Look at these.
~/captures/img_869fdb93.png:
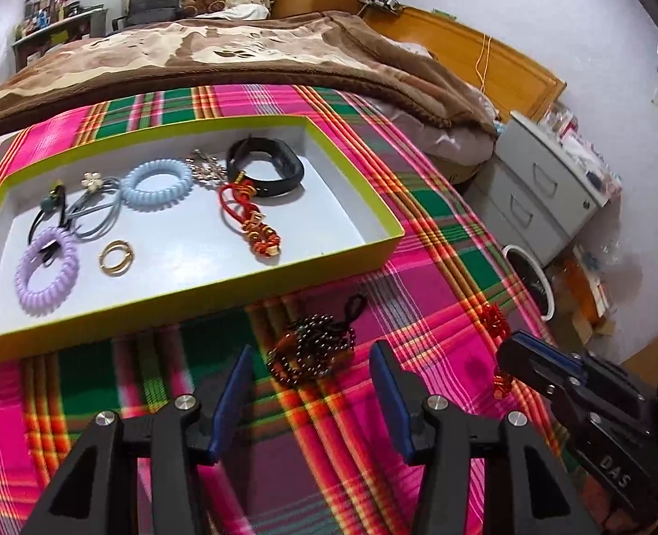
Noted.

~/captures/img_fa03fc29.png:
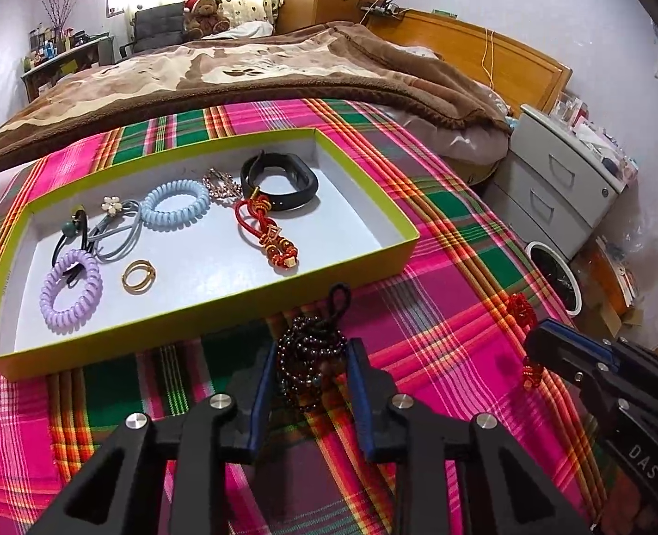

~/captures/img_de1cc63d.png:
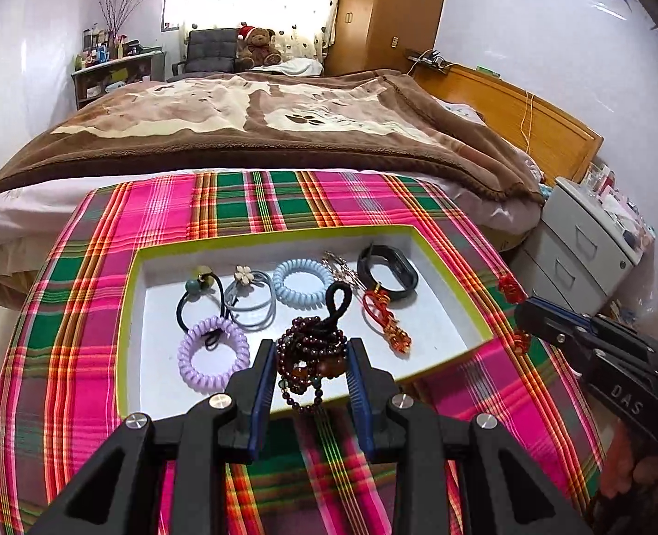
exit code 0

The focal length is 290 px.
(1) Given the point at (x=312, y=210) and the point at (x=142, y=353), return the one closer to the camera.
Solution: The point at (x=142, y=353).
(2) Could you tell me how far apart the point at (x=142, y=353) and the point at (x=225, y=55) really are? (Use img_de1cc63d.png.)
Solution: Somewhere around 248.2 cm.
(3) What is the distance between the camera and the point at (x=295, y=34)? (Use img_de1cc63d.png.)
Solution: I'd estimate 189.0 cm.
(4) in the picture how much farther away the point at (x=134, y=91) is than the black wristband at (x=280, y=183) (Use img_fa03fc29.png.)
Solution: Looks like 30.6 cm.
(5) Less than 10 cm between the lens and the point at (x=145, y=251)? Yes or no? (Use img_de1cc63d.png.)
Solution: No
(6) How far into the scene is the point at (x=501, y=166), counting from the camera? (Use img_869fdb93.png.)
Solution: Somewhere near 76.9 cm.
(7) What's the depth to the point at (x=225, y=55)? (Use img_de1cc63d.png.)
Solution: I'd estimate 174.0 cm.
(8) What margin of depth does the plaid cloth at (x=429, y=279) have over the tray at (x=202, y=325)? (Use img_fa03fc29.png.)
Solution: About 6.2 cm.
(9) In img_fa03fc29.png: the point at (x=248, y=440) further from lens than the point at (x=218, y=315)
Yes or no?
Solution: No
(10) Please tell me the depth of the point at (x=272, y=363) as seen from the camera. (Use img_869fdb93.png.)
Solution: I'd estimate 13.1 cm.
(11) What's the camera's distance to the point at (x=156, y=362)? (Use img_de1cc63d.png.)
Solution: Its depth is about 17.2 cm.
